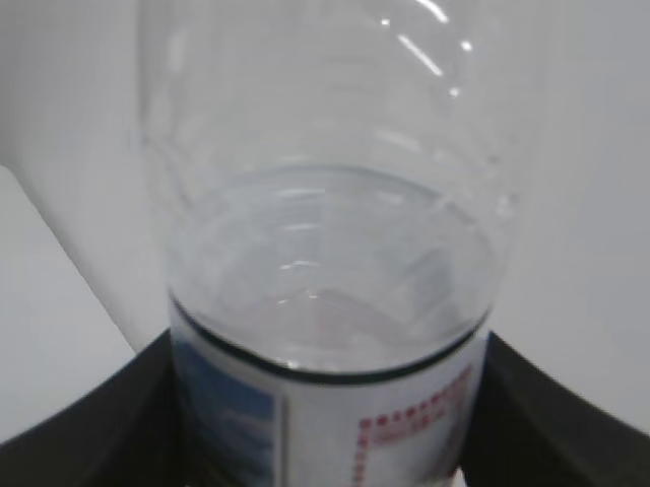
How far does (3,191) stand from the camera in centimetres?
74.0

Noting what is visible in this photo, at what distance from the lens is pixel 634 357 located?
311mm

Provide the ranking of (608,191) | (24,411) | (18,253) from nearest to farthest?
(608,191) < (24,411) < (18,253)

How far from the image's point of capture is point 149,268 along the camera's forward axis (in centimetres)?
53.8

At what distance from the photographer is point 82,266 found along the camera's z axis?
0.615 m

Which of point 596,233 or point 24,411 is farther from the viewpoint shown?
point 24,411

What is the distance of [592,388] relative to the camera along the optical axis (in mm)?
322

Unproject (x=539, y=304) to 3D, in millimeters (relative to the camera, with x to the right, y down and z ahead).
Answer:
(142, 53, 335)

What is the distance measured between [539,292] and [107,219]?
1.488 ft

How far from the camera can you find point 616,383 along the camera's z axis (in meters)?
0.315

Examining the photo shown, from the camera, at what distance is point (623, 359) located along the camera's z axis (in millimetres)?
314

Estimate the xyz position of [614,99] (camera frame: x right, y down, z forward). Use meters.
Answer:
(0.163, -0.072, 0.285)

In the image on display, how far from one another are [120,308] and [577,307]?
481 mm

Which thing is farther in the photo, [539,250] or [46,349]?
[46,349]

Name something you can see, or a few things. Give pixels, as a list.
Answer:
- bottle (325, 406)

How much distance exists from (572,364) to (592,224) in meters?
0.094

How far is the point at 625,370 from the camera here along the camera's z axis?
1.027 ft

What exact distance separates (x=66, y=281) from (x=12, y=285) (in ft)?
0.224
